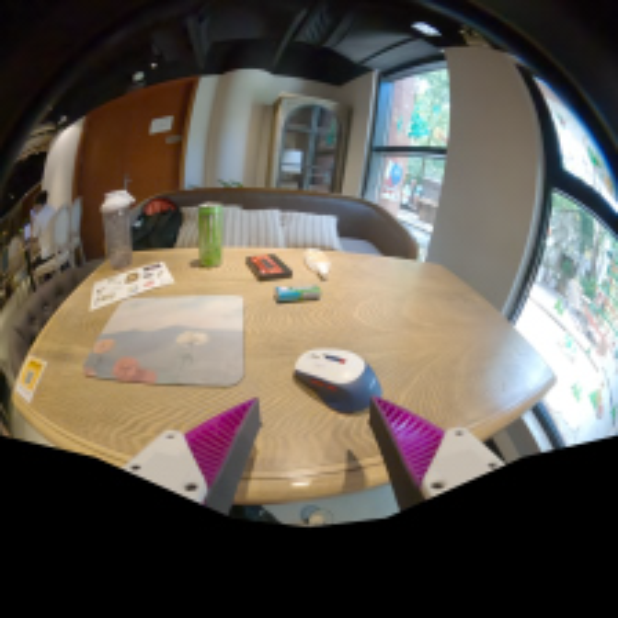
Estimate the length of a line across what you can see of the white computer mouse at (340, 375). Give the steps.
Actual size ≈ 6.4 cm
Opposite edges: (320, 398), (357, 357)
Size in pixels = √((357 - 320)² + (398 - 357)²) = 55 px
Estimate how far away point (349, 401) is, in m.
0.25
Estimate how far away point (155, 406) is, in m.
0.22
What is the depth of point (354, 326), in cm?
39.8
